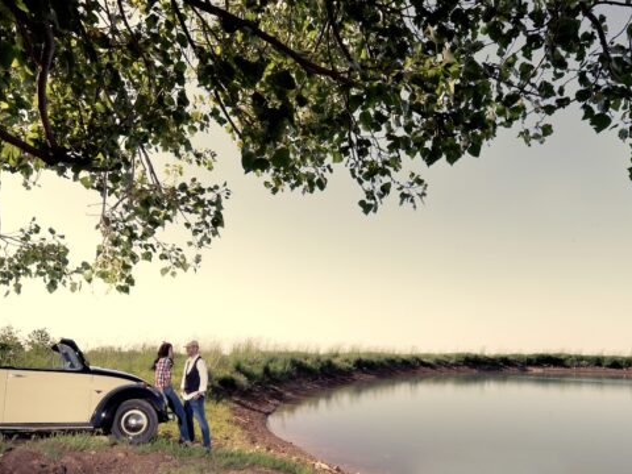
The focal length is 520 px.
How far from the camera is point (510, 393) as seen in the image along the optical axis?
28.1m

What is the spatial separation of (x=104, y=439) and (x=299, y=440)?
7011mm

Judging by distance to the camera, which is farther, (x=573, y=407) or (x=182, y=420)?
(x=573, y=407)

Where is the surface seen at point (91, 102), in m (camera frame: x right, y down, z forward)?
(-3.26, -1.96, 7.40)

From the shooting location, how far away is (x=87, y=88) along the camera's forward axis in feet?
24.2

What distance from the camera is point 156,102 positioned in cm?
705

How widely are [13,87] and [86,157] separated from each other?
9.93 ft

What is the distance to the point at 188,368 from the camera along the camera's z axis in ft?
34.1

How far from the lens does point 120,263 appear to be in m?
9.38

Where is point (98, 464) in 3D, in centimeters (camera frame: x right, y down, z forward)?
(-340, 354, 795)

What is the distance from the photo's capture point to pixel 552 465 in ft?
43.3

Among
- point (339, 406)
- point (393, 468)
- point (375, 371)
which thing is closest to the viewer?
point (393, 468)

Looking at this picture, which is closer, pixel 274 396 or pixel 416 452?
pixel 416 452

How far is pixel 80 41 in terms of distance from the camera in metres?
6.13

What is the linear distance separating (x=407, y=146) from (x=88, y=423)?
24.7ft

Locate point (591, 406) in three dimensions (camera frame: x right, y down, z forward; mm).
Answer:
(12185, 7501, 23884)

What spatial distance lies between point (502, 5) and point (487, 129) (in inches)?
54.7

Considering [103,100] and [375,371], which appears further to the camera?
[375,371]

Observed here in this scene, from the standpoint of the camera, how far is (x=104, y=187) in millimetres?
7315

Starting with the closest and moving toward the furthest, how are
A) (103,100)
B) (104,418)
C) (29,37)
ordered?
(29,37)
(103,100)
(104,418)

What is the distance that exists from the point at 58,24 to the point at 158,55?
257cm

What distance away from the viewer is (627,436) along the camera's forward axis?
17286 millimetres

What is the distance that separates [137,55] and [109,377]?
5.77 m
